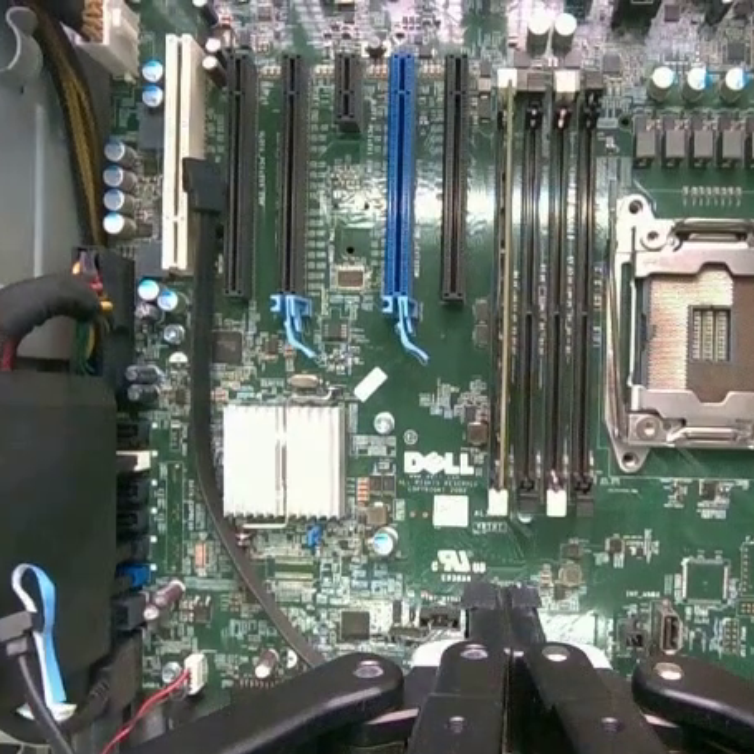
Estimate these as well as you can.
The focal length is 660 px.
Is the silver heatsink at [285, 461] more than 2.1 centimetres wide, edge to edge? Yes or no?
yes
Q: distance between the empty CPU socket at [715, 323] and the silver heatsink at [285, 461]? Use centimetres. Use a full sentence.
Going straight from the empty CPU socket at [715, 323] to the silver heatsink at [285, 461] covers 16.8 centimetres.
